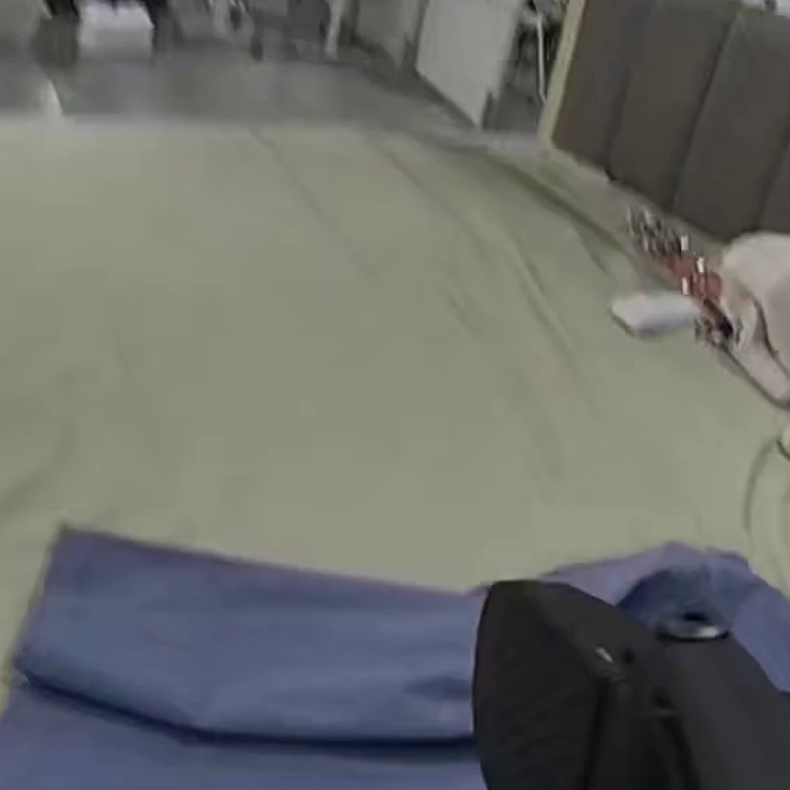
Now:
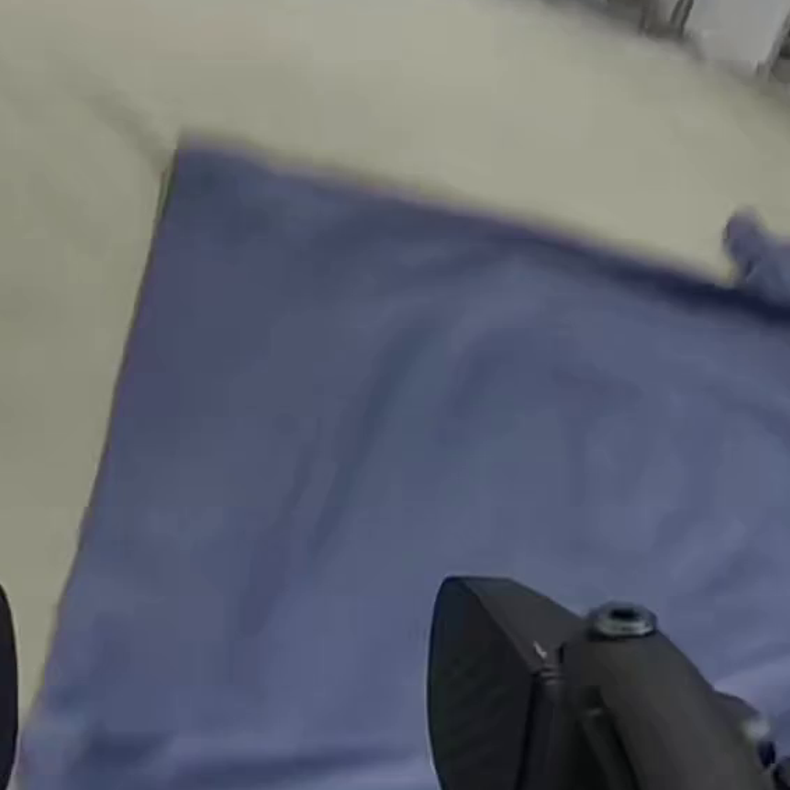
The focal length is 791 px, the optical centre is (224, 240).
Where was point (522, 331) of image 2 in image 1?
[72, 597]
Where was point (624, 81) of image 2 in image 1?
[287, 191]
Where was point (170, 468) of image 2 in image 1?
out of view
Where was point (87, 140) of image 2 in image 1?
out of view
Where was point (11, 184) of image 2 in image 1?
out of view
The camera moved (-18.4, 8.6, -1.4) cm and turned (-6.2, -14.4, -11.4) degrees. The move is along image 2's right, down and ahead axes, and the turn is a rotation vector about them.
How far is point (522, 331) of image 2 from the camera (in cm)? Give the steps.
Match in image 1: (72, 597)
Lens distortion: too large to triangulate
Estimated depth ≈ 43.7 cm
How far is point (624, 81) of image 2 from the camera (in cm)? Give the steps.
Match in image 1: (287, 191)
Lens distortion: too large to triangulate
Estimated depth ≈ 94.6 cm
